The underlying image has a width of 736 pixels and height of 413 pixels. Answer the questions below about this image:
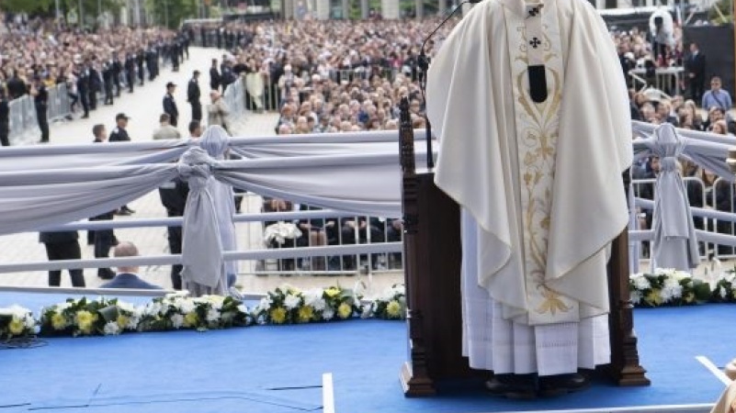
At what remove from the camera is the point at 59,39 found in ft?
236

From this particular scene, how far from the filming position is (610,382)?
6931 millimetres

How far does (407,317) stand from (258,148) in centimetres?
370

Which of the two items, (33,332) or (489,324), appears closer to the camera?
(489,324)

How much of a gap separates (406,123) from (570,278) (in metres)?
0.92

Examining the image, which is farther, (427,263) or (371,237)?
(371,237)

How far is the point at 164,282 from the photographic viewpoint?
15.5 m

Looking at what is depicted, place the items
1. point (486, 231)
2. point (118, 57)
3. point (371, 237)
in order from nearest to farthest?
point (486, 231)
point (371, 237)
point (118, 57)

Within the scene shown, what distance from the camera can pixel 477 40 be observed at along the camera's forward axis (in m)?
6.60

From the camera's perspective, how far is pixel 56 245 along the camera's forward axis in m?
13.9

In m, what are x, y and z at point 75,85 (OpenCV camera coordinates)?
(-7.14, -2.95, 40.59)

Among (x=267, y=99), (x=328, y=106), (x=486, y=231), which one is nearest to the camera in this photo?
(x=486, y=231)

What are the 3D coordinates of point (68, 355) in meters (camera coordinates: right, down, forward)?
(-1.57, 0.78, 8.77)

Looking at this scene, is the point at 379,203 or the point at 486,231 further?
the point at 379,203

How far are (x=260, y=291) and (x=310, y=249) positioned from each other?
2.80m

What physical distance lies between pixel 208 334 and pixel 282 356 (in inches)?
33.3

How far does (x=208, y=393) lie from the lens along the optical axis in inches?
304

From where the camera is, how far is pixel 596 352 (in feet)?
22.0

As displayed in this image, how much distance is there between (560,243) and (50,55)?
44.6 metres

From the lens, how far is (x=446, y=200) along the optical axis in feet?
22.5

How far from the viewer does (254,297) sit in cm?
1025

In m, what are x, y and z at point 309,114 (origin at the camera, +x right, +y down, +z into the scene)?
(-0.85, -1.34, 24.00)

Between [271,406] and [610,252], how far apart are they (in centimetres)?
172
